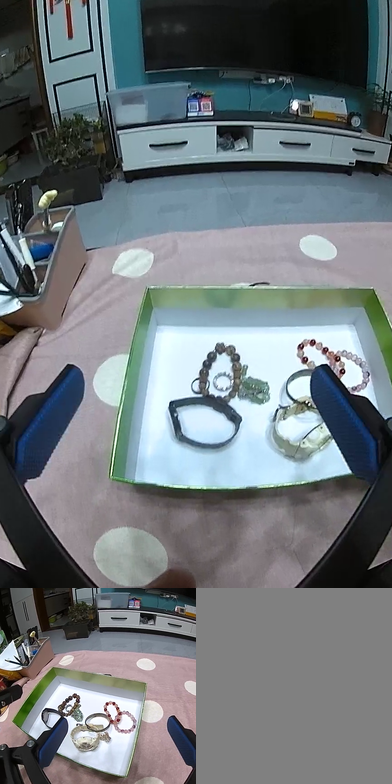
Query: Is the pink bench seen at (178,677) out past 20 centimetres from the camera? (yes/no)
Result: yes
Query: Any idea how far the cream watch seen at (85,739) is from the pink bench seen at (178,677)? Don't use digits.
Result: thirty-six centimetres
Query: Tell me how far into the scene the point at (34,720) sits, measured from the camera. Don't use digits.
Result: thirty centimetres
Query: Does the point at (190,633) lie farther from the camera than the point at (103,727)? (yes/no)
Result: yes
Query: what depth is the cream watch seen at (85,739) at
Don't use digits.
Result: twenty-two centimetres
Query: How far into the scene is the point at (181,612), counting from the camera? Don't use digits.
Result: one hundred twenty-seven centimetres
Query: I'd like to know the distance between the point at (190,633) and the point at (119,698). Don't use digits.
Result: one hundred eighty-five centimetres
